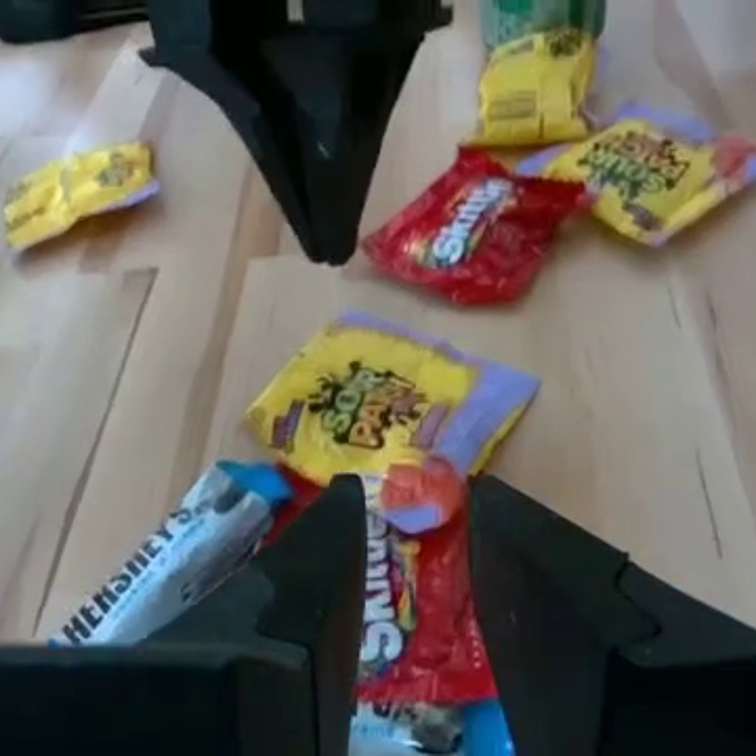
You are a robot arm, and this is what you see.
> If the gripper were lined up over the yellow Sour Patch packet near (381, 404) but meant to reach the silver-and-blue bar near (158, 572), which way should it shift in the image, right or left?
left
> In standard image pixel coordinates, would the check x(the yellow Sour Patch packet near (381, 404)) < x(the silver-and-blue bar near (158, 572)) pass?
no
